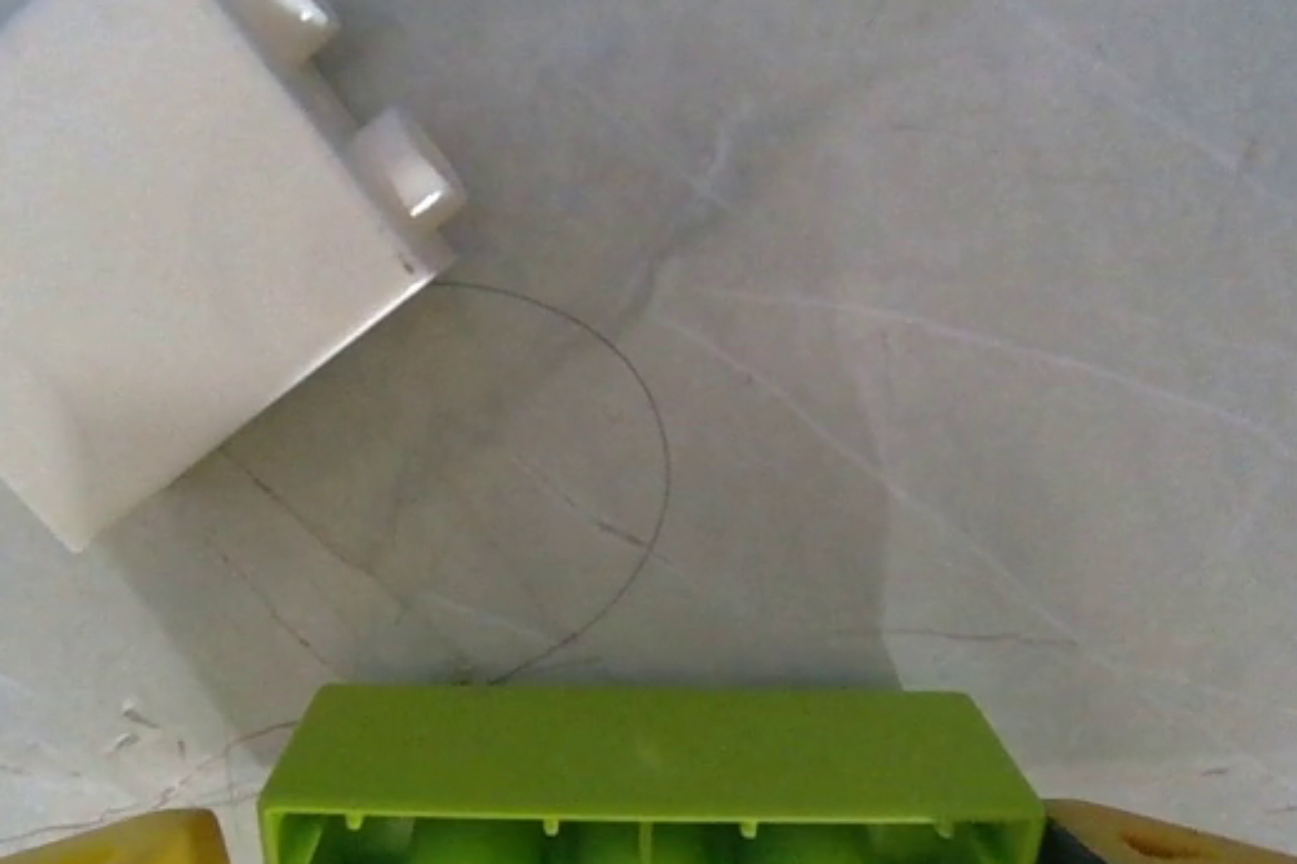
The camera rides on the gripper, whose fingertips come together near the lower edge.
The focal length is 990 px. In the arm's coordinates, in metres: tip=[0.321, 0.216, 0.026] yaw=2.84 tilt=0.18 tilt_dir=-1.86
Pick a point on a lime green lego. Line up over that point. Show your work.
Lime green lego: pixel (649, 750)
Going straight down, the gripper lands at: (615, 860)
Offset right in the image ≈ 0.003 m
Offset up in the image ≈ 0.014 m
Image right, in the arm's axes = (cos(yaw), sin(yaw)) = (cos(2.84), sin(2.84)) = (-0.955, 0.297)
Image up, in the arm's axes = (-sin(yaw), cos(yaw)) = (-0.297, -0.955)
Move = offset right × image right + offset up × image up = 0.003 × (-0.955, 0.297) + 0.014 × (-0.297, -0.955) = (-0.007, -0.012) m
Target = tip + move = (0.321, 0.216) + (-0.007, -0.012) = (0.314, 0.204) m
Length of the move = √((-0.007)² + (-0.012)²) = 0.014 m
Lined up before the move (within 0.02 m)? 0.014 < 0.02, so yes
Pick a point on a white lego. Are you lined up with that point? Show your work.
White lego: pixel (111, 236)
Going straight down, the gripper lands at: (615, 860)
Offset right in the image ≈ -0.037 m
Offset up in the image ≈ 0.058 m
Image right, in the arm's axes = (cos(yaw), sin(yaw)) = (cos(2.84), sin(2.84)) = (-0.955, 0.297)
Image up, in the arm's axes = (-sin(yaw), cos(yaw)) = (-0.297, -0.955)
Move = offset right × image right + offset up × image up = -0.037 × (-0.955, 0.297) + 0.058 × (-0.297, -0.955) = (0.018, -0.066) m
Target = tip + move = (0.321, 0.216) + (0.018, -0.066) = (0.339, 0.150) m
Length of the move = √(0.018² + (-0.066)²) = 0.068 m
Lined up (within 0.02 m)? 0.068 ≥ 0.02, so no
